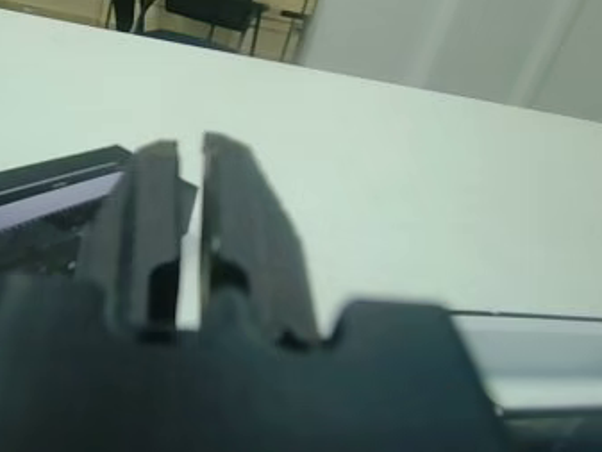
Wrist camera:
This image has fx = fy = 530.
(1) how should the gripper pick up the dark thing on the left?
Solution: grip it gently by an edge
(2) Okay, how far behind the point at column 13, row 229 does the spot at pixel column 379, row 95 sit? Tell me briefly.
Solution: 49.2 cm.
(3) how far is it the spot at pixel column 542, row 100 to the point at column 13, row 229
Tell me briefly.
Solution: Roughly 347.6 cm in a straight line.
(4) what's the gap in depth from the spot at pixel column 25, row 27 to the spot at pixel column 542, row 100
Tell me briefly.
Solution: by 275.4 cm
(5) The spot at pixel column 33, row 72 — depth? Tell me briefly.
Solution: It's roughly 38.7 cm from the lens.
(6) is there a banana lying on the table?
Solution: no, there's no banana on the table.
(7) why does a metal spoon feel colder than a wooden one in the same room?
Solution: metal conducts heat away from your hand faster than wood does.
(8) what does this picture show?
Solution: a dark two-fingered gripper is held over a white table, with a dark object with a pale purple strip on the left, a silvery object at the lower right and some chairs in the background.
